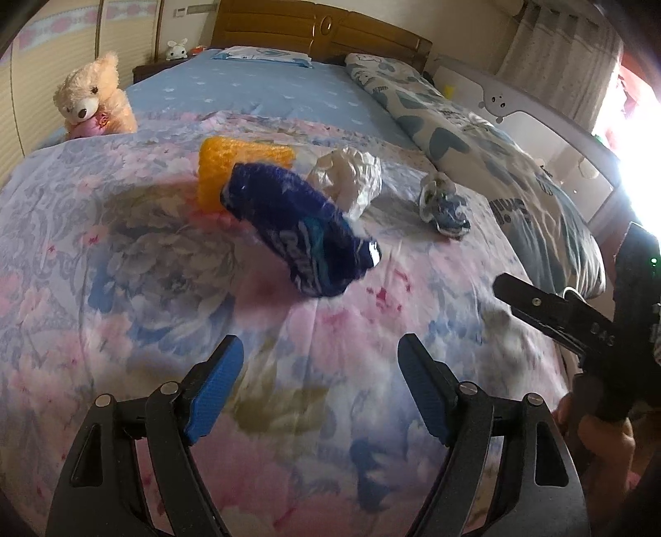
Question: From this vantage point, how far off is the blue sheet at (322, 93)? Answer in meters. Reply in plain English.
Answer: The blue sheet at (322, 93) has a depth from the camera of 0.840 meters.

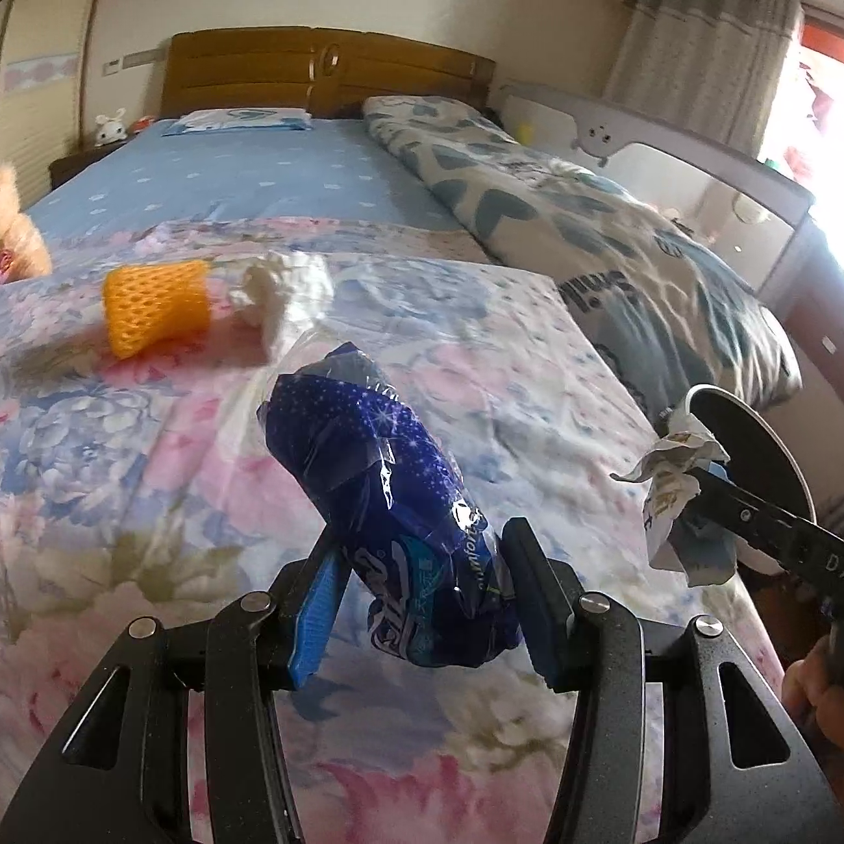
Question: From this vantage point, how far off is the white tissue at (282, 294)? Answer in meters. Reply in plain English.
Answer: The white tissue at (282, 294) has a depth from the camera of 0.225 meters.

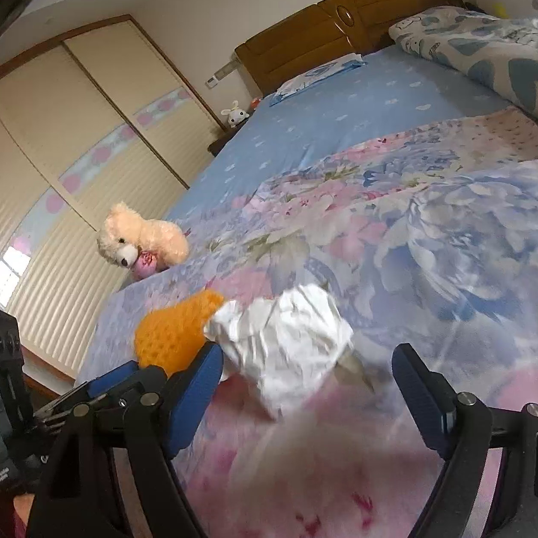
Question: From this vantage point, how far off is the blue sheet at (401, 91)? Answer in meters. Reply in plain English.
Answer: The blue sheet at (401, 91) has a depth from the camera of 0.595 meters.

